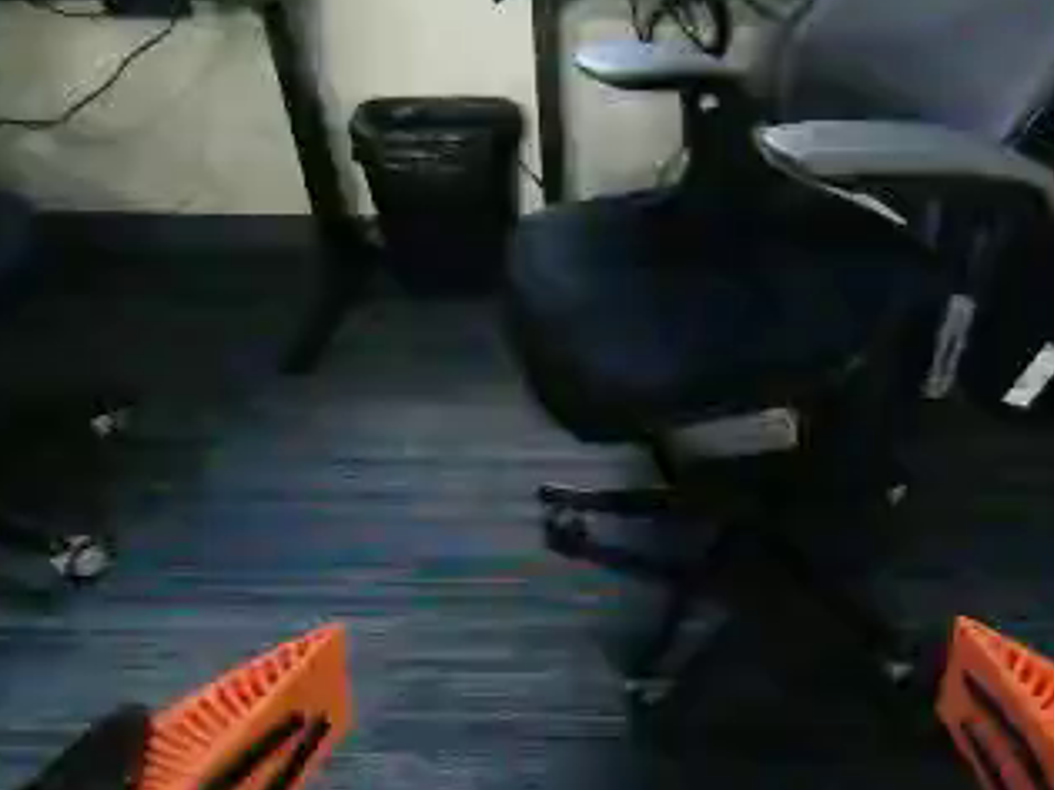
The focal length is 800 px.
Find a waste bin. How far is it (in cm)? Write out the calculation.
Location: (440, 159)
Edge pixels: (438, 98), (438, 292)
Size in pixels = 292 - 98 = 194 px
Actual size: about 43.8 cm
Distance = focal length * actual size / size in pixels = 800 * 43.8 / 194 = 180.6 cm
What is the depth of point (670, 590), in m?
1.268
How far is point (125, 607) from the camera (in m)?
1.225
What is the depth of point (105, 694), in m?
1.116
